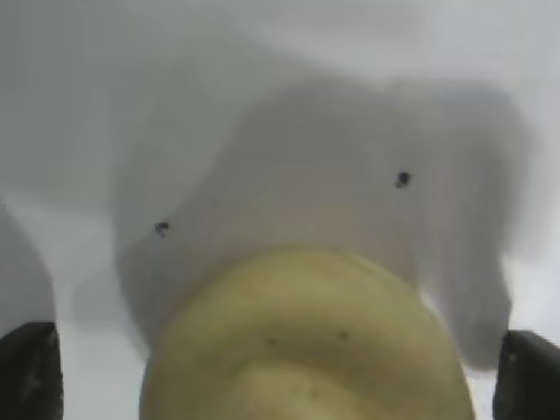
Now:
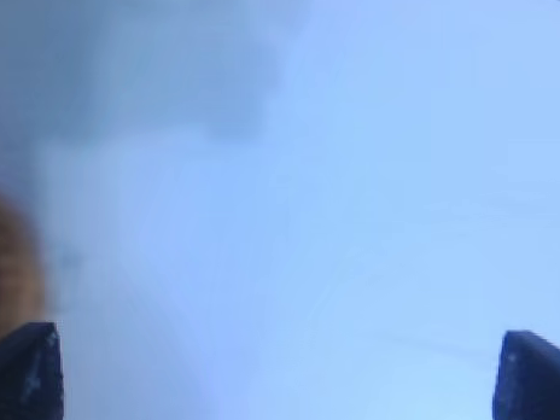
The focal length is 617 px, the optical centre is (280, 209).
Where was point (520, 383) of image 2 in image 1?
on the gripper
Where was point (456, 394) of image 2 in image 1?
out of view
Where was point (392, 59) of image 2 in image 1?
out of view
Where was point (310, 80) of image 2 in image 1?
out of view
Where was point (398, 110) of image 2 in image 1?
out of view
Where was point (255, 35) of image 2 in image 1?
out of view
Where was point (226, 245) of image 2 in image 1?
out of view
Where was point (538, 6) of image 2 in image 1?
out of view
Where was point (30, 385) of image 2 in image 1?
on the gripper
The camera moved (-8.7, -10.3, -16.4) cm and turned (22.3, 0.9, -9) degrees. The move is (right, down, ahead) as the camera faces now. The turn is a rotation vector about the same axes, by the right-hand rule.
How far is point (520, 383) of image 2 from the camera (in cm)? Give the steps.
Same point in image 1: it moves with the camera, so can't triangulate
Depth by eye ≈ 11.1 cm
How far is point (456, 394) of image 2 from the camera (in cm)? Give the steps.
Same point in image 1: out of view, so can't triangulate
Depth by eye ≈ 26.8 cm
